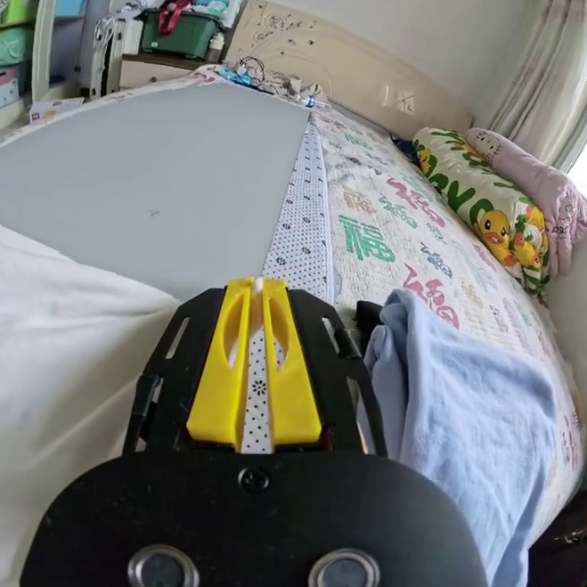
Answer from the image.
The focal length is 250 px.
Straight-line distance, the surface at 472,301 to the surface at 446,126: 2556 mm.
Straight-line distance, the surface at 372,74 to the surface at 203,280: 2561 mm.
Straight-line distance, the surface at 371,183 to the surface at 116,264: 710 mm.
